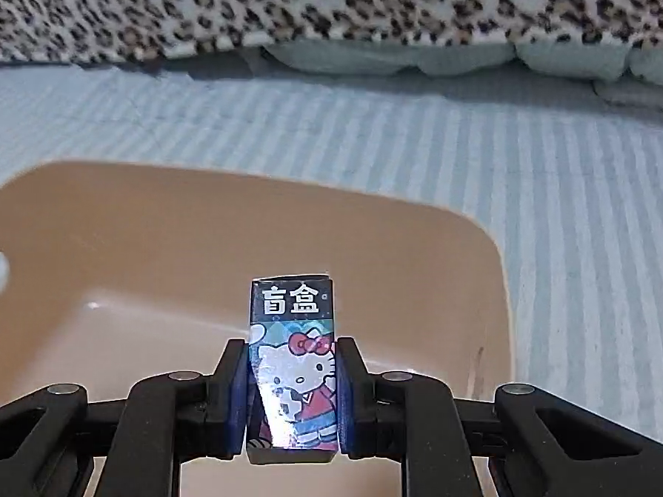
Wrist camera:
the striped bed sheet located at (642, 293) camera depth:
13.9 inches
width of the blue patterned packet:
0.7 inches
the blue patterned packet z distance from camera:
4.9 inches
